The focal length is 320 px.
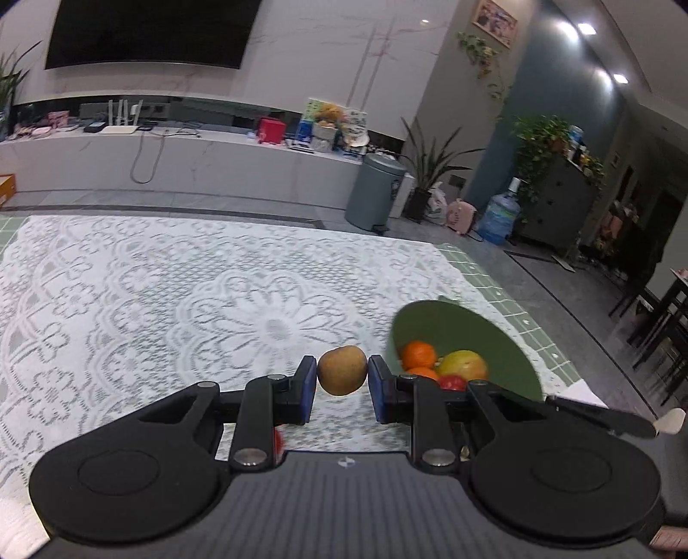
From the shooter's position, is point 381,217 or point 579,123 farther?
point 579,123

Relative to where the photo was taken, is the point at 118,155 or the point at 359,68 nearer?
the point at 118,155

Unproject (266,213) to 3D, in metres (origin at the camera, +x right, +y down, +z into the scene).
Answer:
(-0.405, -0.378, 1.591)

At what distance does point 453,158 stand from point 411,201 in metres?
0.52

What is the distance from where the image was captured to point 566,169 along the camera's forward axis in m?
2.35

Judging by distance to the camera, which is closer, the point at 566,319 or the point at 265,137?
the point at 265,137

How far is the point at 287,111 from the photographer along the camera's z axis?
67.03 inches

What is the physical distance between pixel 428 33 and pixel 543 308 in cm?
195.5

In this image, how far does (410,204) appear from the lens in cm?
215.2

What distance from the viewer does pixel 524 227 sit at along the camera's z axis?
8.561ft

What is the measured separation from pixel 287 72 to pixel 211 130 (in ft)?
1.80

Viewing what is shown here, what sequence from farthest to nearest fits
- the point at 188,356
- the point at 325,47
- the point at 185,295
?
the point at 325,47 → the point at 185,295 → the point at 188,356

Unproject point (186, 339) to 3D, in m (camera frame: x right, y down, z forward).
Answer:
(-0.174, 0.057, 0.320)

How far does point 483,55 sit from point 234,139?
6.129 ft

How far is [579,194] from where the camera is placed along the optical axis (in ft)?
8.61

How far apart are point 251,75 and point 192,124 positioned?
0.44 meters

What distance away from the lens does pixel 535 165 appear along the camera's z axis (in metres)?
2.31

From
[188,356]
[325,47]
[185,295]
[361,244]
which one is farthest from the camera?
[325,47]

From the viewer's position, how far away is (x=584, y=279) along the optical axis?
2.84 metres

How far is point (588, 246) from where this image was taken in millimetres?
3571

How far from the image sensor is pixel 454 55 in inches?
67.44

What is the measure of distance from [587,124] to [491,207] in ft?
5.83

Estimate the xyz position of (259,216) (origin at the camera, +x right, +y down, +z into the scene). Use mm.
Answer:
(-427, -352, 1540)
